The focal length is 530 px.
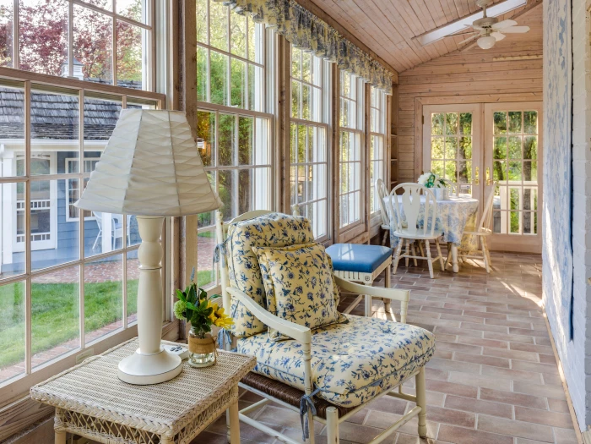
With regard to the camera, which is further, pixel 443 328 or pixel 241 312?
pixel 443 328

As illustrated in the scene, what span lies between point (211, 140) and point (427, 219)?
3419 mm

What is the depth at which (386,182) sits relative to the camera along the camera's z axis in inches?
297

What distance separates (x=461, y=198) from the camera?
655 cm

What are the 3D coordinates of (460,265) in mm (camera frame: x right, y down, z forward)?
(2005, 523, 6406)

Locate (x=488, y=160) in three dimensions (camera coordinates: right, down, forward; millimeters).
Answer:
(2731, -873, 7465)

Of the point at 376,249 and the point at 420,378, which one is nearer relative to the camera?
the point at 420,378

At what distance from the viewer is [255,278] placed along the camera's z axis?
7.85ft

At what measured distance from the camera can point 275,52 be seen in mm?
3691

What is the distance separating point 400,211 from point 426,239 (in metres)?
0.54

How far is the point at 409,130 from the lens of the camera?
7.91 meters

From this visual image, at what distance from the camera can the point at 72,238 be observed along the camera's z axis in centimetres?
205

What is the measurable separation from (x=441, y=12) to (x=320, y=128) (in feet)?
6.64

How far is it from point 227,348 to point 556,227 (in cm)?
225

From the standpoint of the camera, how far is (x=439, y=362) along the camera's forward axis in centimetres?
331

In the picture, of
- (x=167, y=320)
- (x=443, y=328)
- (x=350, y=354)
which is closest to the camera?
(x=350, y=354)

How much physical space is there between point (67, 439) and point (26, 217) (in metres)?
0.78

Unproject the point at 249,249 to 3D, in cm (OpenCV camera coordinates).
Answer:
(-21, 13, 240)

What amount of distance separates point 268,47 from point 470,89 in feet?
15.4

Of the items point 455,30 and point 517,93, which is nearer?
point 455,30

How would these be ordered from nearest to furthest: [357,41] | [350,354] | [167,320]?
[350,354], [167,320], [357,41]

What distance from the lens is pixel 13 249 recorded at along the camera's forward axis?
1.79 m

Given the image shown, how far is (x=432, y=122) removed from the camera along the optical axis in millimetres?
7801
